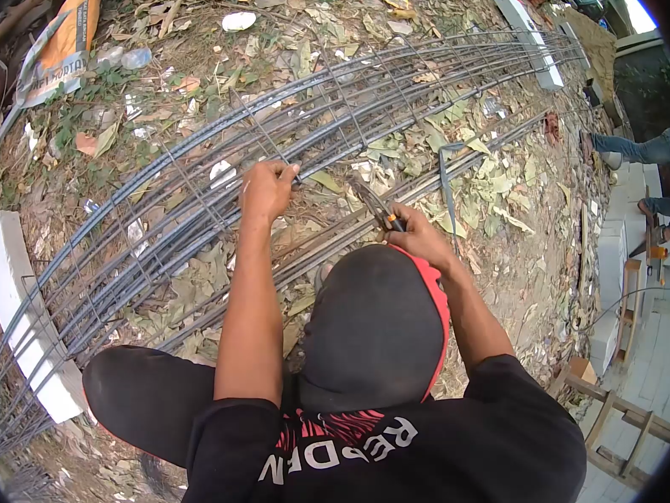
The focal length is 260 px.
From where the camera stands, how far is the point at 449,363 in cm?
68.6

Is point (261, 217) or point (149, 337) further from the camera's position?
point (149, 337)

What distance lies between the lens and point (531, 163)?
0.793 meters

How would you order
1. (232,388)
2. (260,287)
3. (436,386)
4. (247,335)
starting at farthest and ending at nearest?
(436,386)
(260,287)
(247,335)
(232,388)

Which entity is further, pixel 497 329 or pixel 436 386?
pixel 436 386

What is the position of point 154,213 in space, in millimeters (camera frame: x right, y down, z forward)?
(-401, -85, 476)

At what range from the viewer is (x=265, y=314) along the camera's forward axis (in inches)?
12.28

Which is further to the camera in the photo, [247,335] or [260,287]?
[260,287]

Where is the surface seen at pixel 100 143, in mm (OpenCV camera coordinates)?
(-570, -265, 400)

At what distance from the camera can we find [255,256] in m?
0.332

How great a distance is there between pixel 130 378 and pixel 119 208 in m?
0.438

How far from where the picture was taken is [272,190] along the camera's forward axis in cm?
36.4

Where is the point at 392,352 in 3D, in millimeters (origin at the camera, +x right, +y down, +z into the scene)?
(40, 69, 167)

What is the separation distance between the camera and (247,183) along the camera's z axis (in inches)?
14.86

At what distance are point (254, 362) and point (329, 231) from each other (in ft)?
1.196

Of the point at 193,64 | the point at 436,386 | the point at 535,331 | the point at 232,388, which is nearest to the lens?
the point at 232,388

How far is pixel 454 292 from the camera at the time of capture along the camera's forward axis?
1.275 ft

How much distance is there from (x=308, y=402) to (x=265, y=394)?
0.169ft

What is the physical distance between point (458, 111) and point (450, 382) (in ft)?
2.780

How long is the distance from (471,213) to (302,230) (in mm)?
496

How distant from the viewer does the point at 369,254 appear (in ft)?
0.688

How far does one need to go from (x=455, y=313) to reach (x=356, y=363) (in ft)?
0.954

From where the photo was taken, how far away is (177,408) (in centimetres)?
19.6
